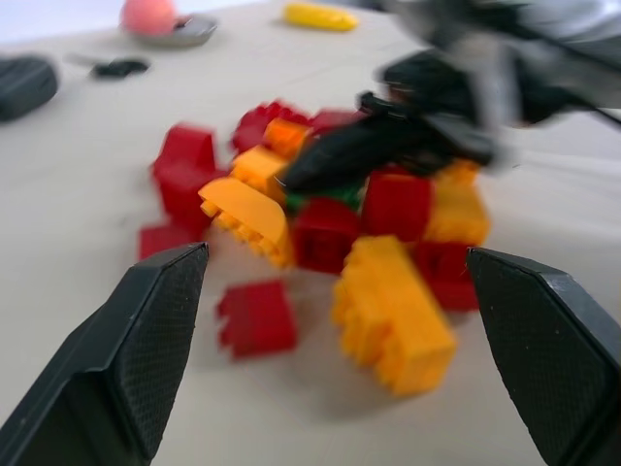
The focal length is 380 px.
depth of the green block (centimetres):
21.2
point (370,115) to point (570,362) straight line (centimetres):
16.6
